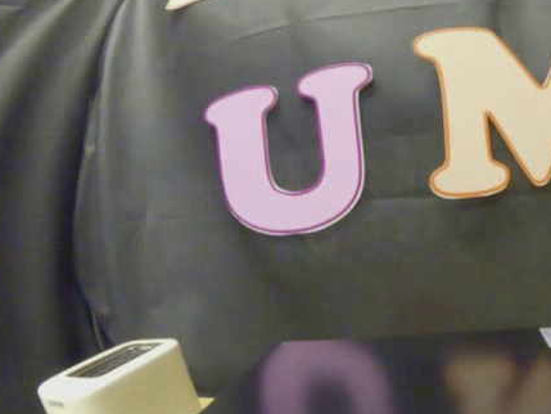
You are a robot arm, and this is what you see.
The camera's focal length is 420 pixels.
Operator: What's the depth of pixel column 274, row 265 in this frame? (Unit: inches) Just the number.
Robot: 28.5
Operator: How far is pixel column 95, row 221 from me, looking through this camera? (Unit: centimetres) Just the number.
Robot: 87.2
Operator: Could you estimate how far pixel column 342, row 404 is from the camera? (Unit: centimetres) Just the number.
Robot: 21.6
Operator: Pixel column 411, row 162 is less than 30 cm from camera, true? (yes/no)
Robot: no
